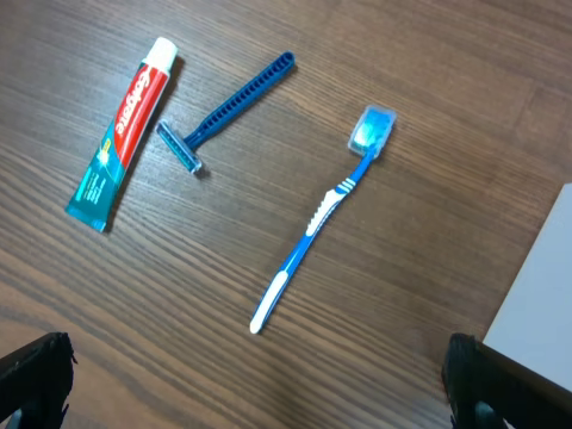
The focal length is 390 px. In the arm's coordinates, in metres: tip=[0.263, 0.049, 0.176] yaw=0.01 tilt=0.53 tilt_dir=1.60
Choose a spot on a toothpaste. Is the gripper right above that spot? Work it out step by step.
Toothpaste: at (88, 206)
Going straight down, the gripper lands at: (261, 282)
Offset right in the image ≈ -0.125 m
Offset up in the image ≈ 0.053 m
Image right, in the arm's axes = (cos(yaw), sin(yaw)) = (cos(0.01), sin(0.01)) = (1.000, 0.010)
Image up, in the arm's axes = (-sin(yaw), cos(yaw)) = (-0.010, 1.000)
Move = offset right × image right + offset up × image up = -0.125 × (1.000, 0.010) + 0.053 × (-0.010, 1.000) = (-0.126, 0.052) m
Target = tip + move = (0.263, 0.049) + (-0.126, 0.052) = (0.137, 0.101) m
Length of the move = √((-0.126)² + 0.052²) = 0.136 m
Lined up (within 0.02 m)? 0.136 ≥ 0.02, so no
